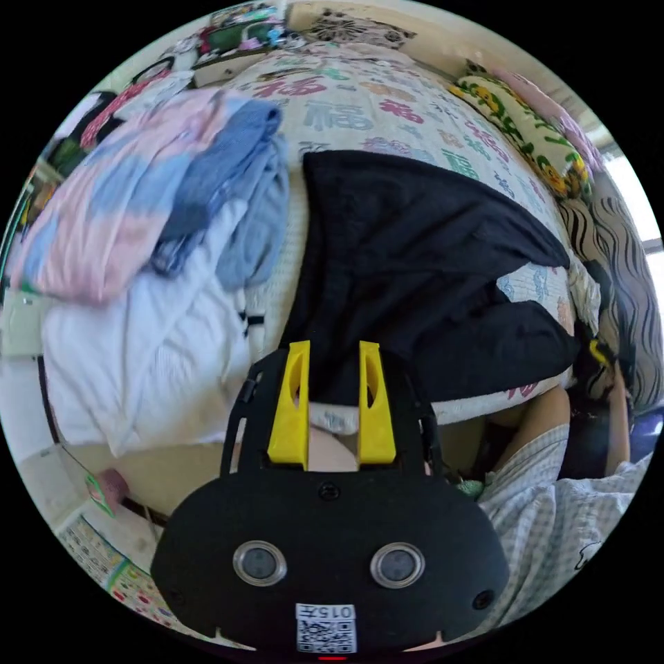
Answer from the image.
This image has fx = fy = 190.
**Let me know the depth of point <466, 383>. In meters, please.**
0.239 m

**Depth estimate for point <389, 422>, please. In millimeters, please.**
71 mm

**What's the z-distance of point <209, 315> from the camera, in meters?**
0.142 m

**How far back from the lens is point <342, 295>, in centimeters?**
20.7 cm

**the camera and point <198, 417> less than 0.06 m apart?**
no

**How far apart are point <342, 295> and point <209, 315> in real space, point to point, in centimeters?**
13.4 cm

